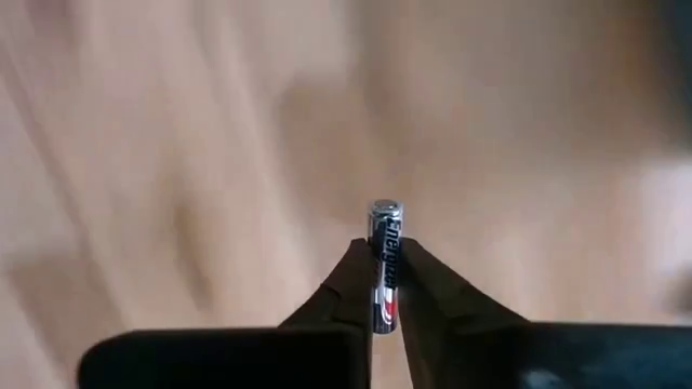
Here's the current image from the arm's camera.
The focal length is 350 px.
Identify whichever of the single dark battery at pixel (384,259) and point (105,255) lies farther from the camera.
Point (105,255).
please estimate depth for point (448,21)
14.4 centimeters.
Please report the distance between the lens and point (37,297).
16.3 centimeters.
